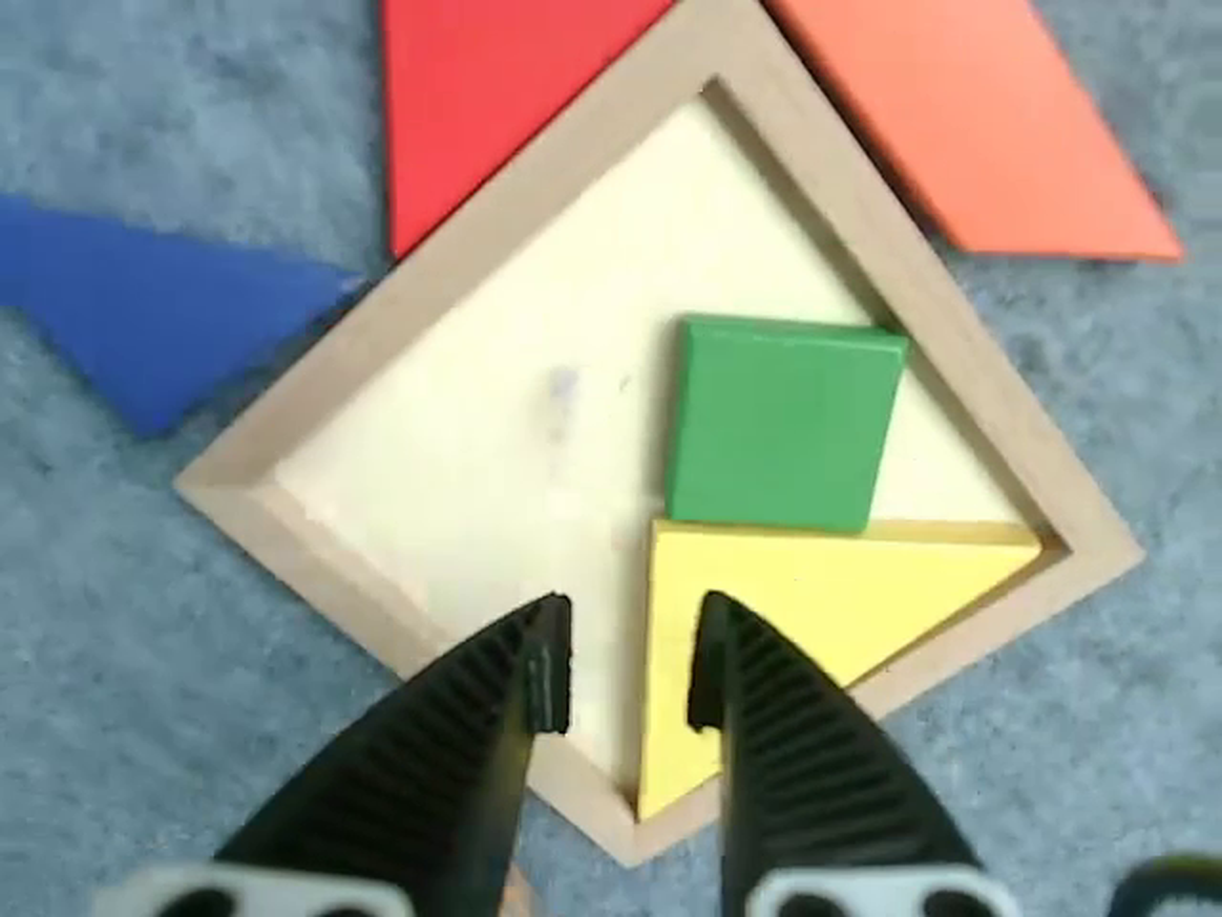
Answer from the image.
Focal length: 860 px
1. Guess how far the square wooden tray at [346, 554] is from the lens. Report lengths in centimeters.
15.8 centimeters
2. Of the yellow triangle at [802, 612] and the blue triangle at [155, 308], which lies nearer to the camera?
the blue triangle
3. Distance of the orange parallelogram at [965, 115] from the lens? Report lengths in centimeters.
12.2 centimeters
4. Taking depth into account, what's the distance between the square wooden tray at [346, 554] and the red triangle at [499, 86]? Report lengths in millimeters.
85 millimeters
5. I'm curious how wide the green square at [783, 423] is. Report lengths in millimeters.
35 millimeters
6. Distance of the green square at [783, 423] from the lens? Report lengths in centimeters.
14.1 centimeters
